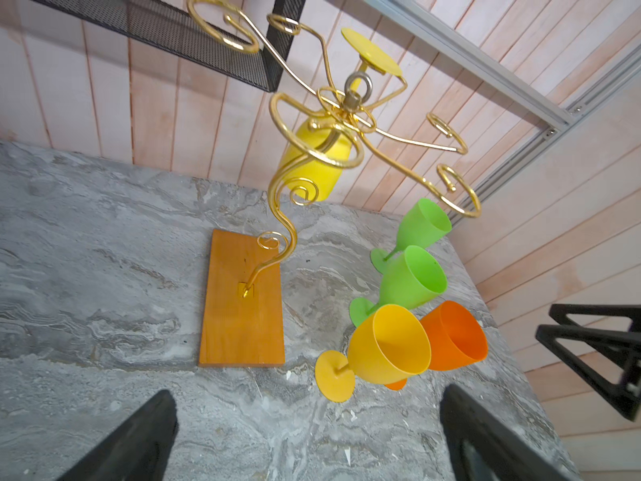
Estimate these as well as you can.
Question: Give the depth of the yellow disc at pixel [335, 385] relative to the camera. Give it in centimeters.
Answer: 42.0 cm

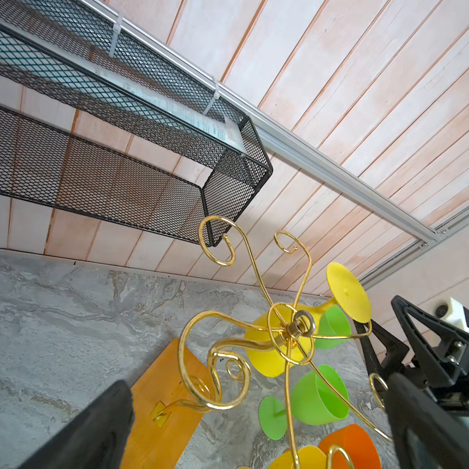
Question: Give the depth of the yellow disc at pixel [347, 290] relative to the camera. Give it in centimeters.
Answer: 30.8 cm

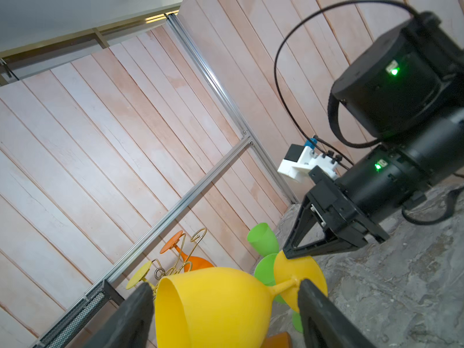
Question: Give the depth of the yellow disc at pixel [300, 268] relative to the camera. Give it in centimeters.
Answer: 23.3 cm

